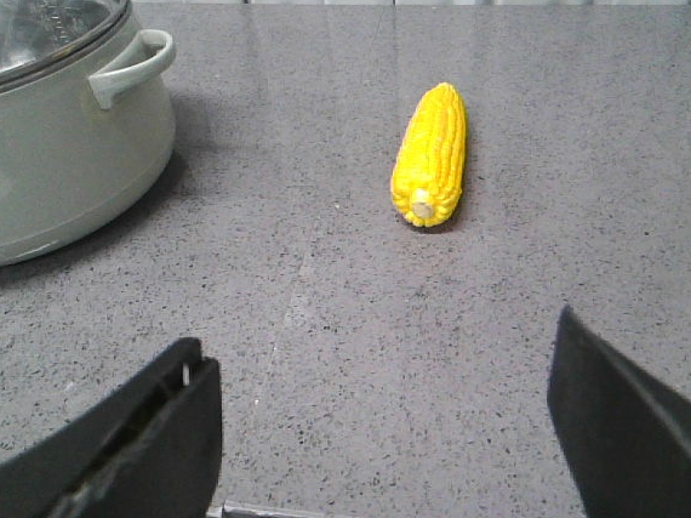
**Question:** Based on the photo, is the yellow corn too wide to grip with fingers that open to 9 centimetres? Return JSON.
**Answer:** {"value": false}

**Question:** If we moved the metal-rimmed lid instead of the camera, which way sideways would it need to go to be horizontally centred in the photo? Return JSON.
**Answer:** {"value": "right"}

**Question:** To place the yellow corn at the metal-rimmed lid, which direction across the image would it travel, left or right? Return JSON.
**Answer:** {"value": "left"}

